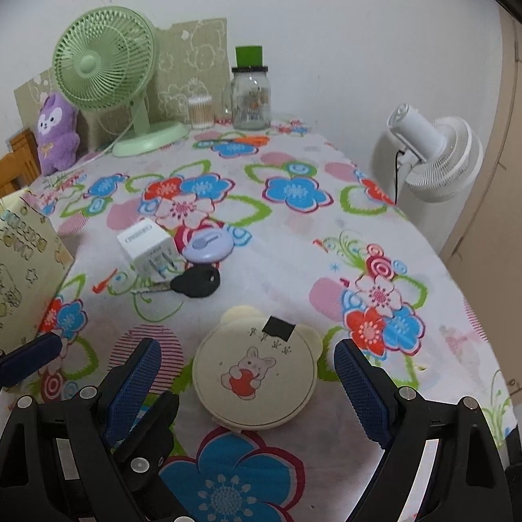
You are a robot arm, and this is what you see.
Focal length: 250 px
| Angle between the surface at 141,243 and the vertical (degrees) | 89 |
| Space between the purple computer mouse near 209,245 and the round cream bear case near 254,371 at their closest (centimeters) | 5 |
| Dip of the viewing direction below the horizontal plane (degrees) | 46 |
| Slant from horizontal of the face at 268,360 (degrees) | 1 |
